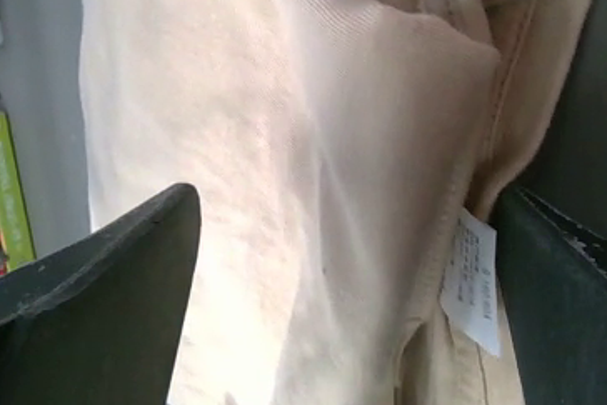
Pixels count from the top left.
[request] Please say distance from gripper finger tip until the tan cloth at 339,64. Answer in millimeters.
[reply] ~35 mm.
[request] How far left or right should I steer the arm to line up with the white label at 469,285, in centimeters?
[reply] 2.7 cm to the right.
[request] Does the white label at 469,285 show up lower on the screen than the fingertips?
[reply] Yes.
